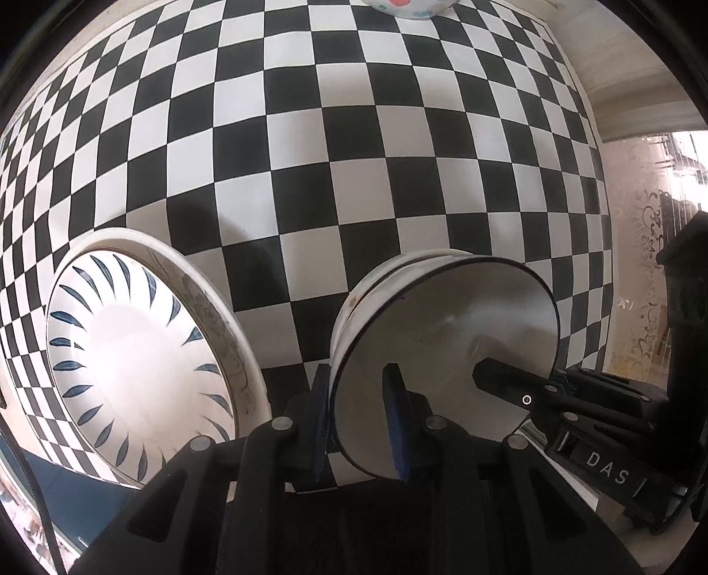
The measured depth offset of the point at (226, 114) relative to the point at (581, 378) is 3.2 centimetres.
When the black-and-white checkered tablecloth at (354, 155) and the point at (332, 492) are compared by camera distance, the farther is the point at (332, 492).
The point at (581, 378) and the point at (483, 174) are 16.3 centimetres apart.
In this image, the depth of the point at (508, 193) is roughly 18.7 centimetres.
